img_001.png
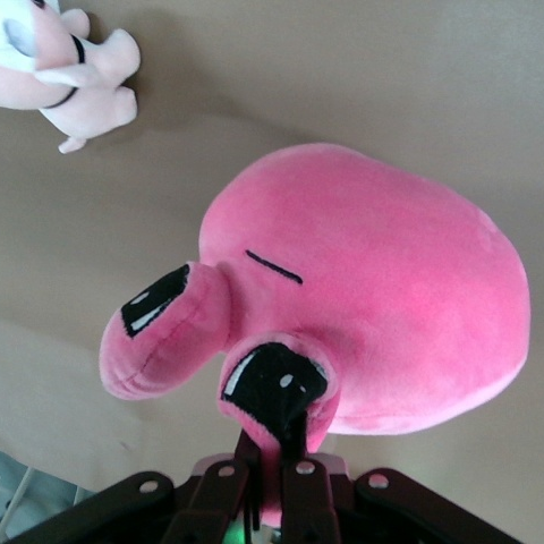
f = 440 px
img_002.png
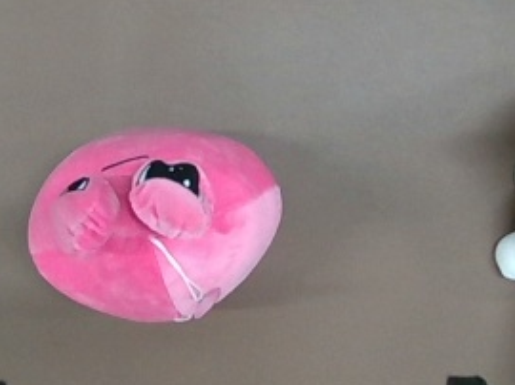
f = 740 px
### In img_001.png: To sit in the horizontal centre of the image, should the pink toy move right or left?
Left

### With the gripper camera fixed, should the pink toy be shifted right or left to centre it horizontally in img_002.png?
Right

